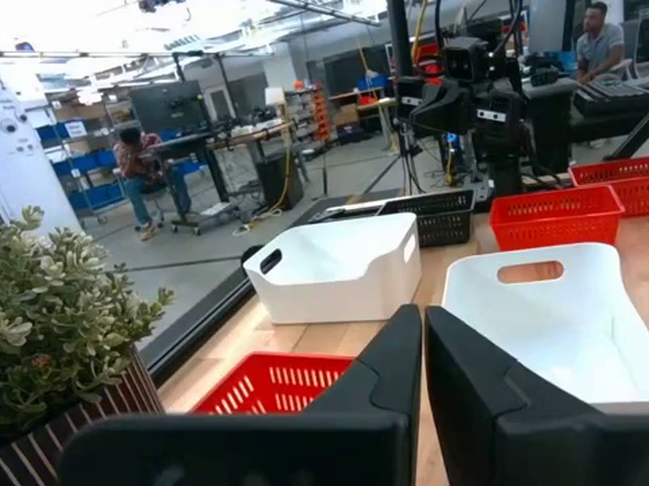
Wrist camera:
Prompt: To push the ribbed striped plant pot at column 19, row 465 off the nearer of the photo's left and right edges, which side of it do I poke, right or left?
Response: Right.

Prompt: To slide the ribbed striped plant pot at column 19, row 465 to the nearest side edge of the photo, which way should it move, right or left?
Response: Left.

